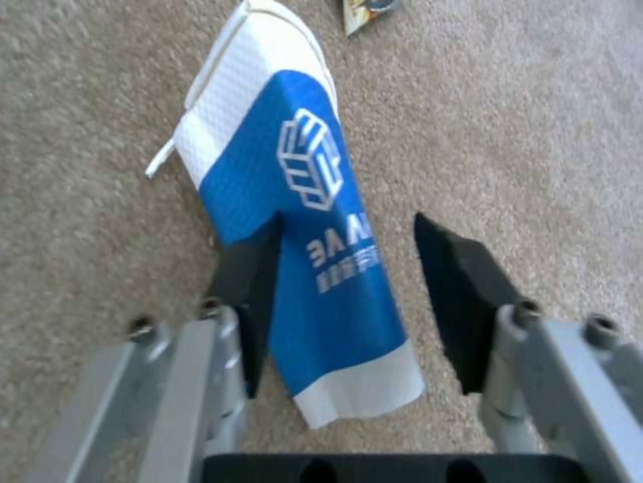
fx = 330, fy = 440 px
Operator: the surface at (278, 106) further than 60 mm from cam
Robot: Yes
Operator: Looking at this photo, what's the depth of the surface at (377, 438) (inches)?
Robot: 7.6 in
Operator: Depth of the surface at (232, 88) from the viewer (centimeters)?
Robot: 14.5 cm
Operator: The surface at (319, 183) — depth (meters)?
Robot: 0.137 m
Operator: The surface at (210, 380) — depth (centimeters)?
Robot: 6.8 cm
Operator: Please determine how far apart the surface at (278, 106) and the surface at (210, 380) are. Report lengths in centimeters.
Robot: 9.6 cm
